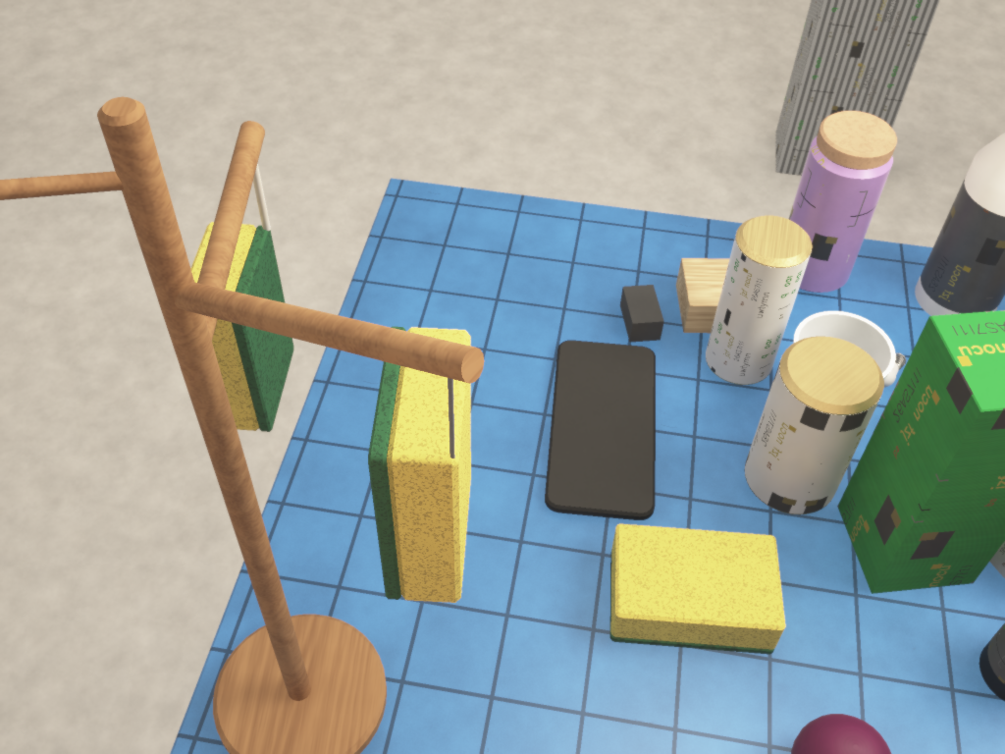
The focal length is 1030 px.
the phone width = 3.1 inches
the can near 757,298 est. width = 2.0 inches
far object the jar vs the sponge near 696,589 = the jar
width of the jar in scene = 2.4 inches
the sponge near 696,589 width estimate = 2.9 inches
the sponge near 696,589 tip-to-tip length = 4.2 inches
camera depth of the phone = 30.2 inches
